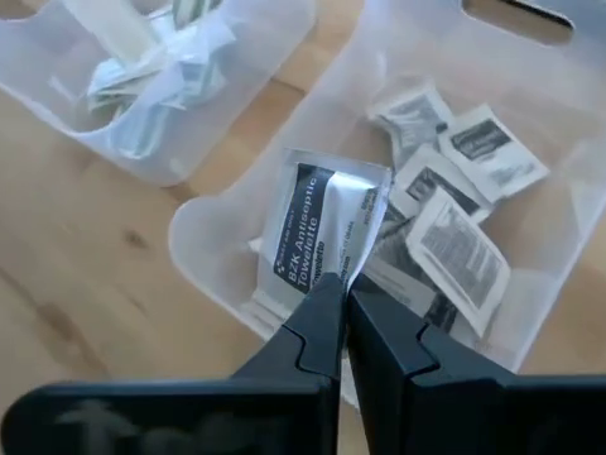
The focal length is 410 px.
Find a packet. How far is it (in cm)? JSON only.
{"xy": [458, 258], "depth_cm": 18.7}
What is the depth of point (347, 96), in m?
0.27
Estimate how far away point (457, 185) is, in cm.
22.1
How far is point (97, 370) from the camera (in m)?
0.24
